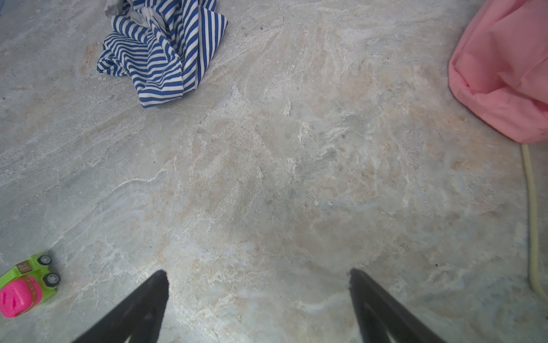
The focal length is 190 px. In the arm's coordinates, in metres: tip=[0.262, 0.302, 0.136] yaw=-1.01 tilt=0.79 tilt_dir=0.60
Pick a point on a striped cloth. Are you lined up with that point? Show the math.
Striped cloth: at (164, 53)
Spot straight below the gripper: (264, 258)
Error right in the image ≈ -0.130 m
Error up in the image ≈ 0.240 m
Image right, in the arm's axes = (cos(yaw), sin(yaw)) = (cos(-1.01), sin(-1.01)) = (0.532, -0.847)
Image up, in the arm's axes = (-sin(yaw), cos(yaw)) = (0.847, 0.532)
Move = error right × image right + error up × image up = -0.130 × (0.532, -0.847) + 0.240 × (0.847, 0.532) = (0.134, 0.238) m
Target = tip + move = (0.262, 0.302) + (0.134, 0.238) = (0.396, 0.540) m
Distance to move = √(0.134² + 0.238²) = 0.273 m
Lined up (within 0.02 m)? 0.273 ≥ 0.02, so no
